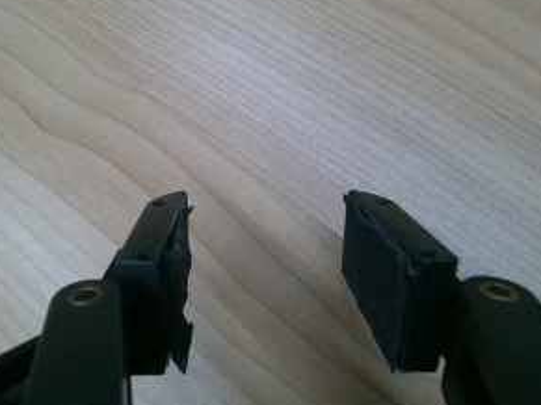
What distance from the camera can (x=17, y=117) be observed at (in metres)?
0.14

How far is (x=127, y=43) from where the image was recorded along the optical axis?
14.7 centimetres

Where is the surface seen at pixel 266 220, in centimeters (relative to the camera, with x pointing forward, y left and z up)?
(12.6, 0.1, -0.5)

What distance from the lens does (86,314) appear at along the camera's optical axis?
5.9 cm

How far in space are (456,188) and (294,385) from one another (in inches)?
2.93

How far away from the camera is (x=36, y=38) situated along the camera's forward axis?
0.15 m

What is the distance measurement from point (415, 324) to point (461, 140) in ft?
0.26

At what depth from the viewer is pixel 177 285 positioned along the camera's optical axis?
7.7cm

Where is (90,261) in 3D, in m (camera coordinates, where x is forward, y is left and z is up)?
(0.124, 0.057, -0.019)

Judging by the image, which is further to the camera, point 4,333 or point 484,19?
point 484,19

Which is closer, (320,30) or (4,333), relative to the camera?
(4,333)

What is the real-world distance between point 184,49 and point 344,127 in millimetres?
65

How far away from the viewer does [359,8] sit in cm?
14.6

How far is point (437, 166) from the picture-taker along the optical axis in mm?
128

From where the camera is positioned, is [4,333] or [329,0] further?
[329,0]

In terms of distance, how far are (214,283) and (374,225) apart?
0.06 metres

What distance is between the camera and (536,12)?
141 mm

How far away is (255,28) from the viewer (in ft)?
0.48

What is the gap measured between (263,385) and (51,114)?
117 mm

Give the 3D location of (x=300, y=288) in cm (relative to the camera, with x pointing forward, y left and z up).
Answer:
(12.0, -0.8, -2.5)
